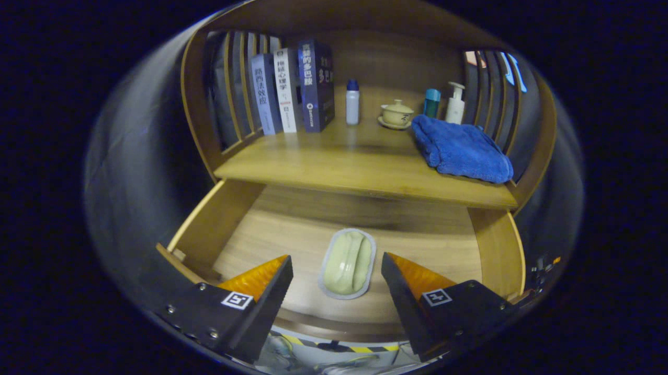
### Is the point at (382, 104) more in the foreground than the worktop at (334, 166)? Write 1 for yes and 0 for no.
0

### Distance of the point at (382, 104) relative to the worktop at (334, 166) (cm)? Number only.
31.9

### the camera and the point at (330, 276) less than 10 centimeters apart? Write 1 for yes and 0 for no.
0

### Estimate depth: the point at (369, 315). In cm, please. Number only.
16.5

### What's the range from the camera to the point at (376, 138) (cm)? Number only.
33.7

